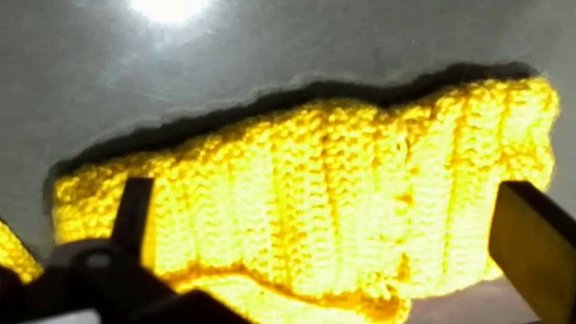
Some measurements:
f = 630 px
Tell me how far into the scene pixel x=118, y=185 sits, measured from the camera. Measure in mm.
274 millimetres

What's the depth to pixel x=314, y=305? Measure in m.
0.341 metres

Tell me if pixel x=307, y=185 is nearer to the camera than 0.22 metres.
no

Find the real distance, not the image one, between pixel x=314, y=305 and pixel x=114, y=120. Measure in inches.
5.8 inches

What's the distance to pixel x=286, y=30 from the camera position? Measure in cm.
28.6 centimetres

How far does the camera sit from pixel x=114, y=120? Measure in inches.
11.1 inches

